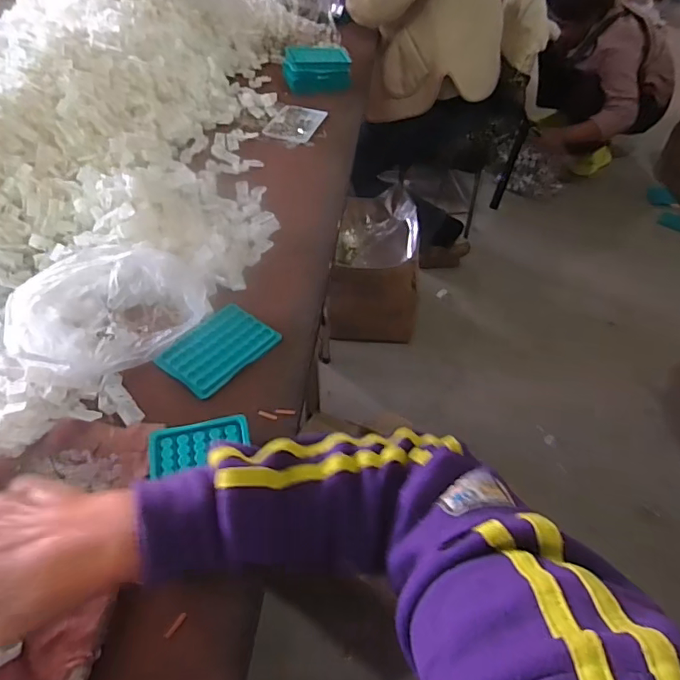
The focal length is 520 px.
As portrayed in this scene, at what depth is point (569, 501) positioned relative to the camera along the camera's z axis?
1431 millimetres

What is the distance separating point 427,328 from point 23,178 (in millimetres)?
1182

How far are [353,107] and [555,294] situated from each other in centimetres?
136.4

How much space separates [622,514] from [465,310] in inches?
29.67

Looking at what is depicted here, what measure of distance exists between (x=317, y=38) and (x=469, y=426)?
3.782 ft

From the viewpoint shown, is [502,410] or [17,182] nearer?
[17,182]

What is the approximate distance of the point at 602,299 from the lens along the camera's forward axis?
1.917 metres

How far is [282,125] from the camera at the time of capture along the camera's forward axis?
1.025 m

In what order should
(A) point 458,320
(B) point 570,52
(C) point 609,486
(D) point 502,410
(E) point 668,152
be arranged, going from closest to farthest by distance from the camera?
(C) point 609,486 → (D) point 502,410 → (A) point 458,320 → (B) point 570,52 → (E) point 668,152

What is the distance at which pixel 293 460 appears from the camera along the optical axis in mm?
324

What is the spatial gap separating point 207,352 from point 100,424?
5.52 inches

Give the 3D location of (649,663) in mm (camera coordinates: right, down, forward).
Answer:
(99, 104, 167)

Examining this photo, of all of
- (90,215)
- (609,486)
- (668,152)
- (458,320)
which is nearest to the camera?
(90,215)

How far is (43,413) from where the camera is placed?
1.759ft

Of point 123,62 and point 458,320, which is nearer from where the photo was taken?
point 123,62

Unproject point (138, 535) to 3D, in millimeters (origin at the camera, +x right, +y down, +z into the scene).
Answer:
(-107, 104, 276)

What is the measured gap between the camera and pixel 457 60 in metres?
1.402

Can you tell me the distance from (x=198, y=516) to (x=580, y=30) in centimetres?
222.3

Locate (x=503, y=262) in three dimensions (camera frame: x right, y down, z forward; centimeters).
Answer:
(71.3, -34.0, 226.7)

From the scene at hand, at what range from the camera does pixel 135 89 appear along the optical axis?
3.104ft

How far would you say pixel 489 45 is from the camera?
4.597 feet

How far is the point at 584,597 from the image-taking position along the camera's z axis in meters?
0.209

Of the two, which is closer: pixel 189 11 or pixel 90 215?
pixel 90 215
